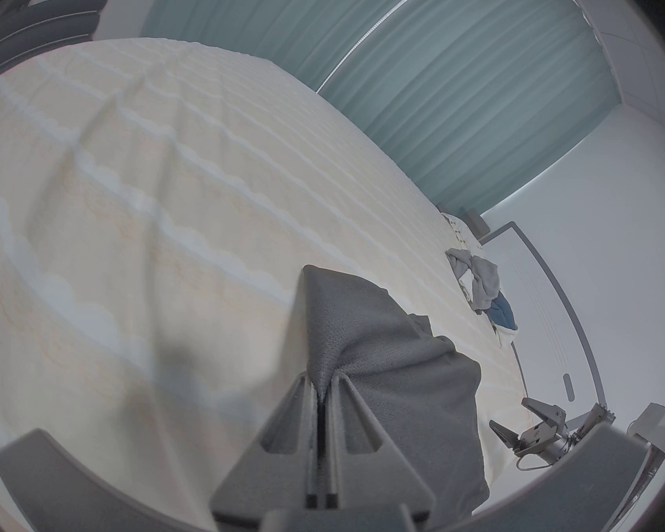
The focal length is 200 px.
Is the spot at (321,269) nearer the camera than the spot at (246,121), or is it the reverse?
the spot at (321,269)
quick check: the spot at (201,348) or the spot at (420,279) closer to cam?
the spot at (201,348)
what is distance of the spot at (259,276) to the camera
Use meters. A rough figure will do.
0.13 metres
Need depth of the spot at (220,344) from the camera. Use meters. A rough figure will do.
0.09 metres
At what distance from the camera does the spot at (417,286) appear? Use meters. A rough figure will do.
0.32 metres
